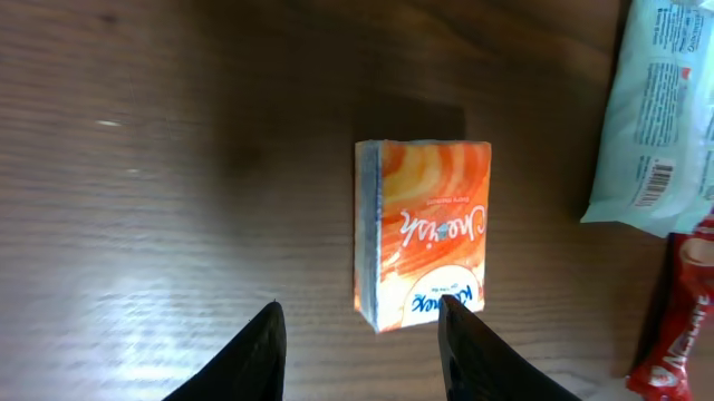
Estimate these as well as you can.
Give the depth of the surface at column 376, row 95 relative to the camera. Reply in plain English. The depth of the surface at column 376, row 95 is 15.6cm.
The orange box located at column 424, row 233 — depth? Reply in plain English. Measured from the camera, the orange box located at column 424, row 233 is 13.7cm away.
From the camera's point of view, which is nearer: the surface at column 634, row 304 or the surface at column 80, row 28? Reply in plain English. Between the surface at column 634, row 304 and the surface at column 80, row 28, the one closer to the camera is the surface at column 80, row 28.
camera distance: the surface at column 527, row 349 less than the surface at column 337, row 292? Answer yes or no. No
